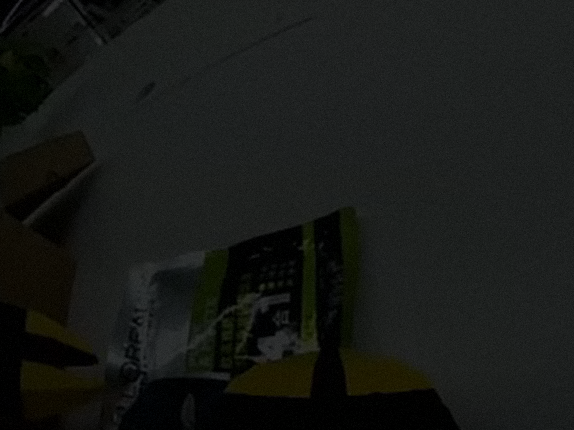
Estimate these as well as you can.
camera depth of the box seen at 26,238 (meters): 0.27
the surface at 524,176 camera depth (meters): 0.15
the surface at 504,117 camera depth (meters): 0.17
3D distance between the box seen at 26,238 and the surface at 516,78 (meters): 0.37
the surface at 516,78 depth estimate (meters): 0.18
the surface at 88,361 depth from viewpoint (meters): 0.19
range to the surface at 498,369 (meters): 0.11
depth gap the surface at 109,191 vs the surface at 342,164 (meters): 0.14
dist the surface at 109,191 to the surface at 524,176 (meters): 0.35
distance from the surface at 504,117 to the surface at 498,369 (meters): 0.12
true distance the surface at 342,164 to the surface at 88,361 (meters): 0.19
